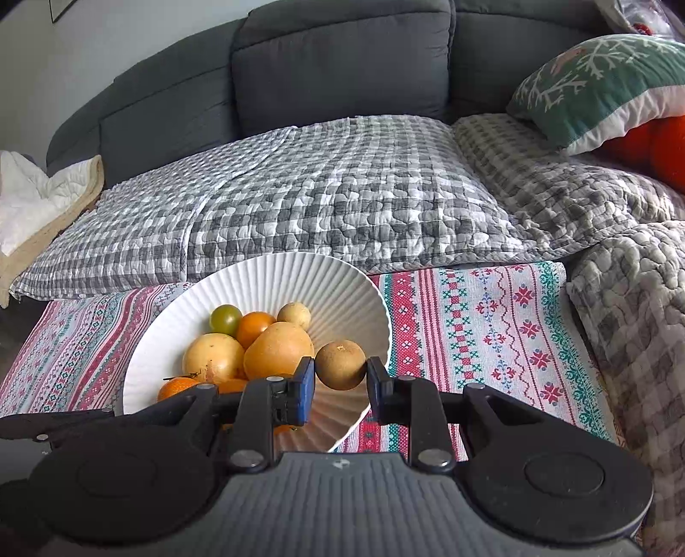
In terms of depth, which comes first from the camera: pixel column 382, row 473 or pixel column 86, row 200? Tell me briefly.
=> Pixel column 382, row 473 is closer to the camera.
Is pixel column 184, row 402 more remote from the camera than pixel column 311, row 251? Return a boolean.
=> False
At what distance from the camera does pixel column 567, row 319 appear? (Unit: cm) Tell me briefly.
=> That's 20.6 centimeters.
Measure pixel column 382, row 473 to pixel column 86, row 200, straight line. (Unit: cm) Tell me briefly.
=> Roughly 121.4 centimeters in a straight line.
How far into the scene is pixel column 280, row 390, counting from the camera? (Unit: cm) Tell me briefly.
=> Approximately 9.9 centimeters.
